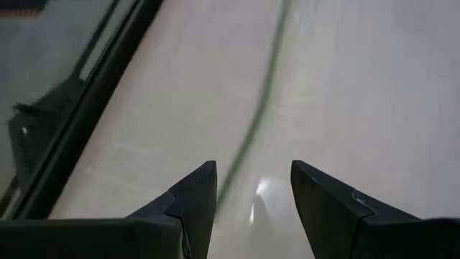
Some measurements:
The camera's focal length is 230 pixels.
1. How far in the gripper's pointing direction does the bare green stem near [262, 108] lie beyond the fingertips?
Around 9.9 cm to go.
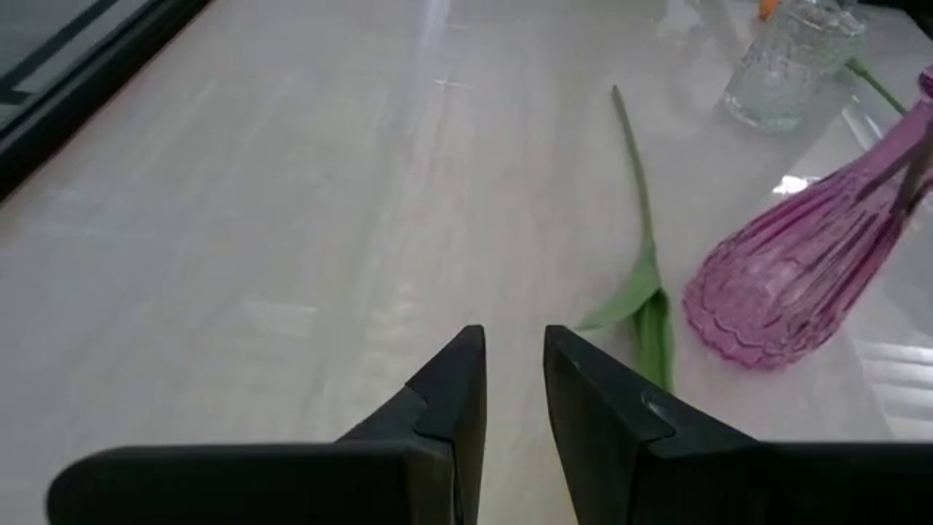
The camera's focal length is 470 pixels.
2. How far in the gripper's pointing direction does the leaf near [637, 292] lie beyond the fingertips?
Around 12.5 cm to go.
